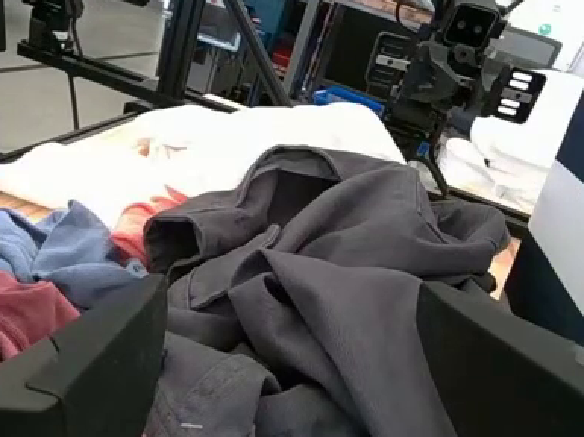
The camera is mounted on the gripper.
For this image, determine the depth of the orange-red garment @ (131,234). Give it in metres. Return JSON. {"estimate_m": 0.360}
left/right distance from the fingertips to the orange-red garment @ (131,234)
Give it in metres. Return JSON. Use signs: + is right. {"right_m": -0.098}
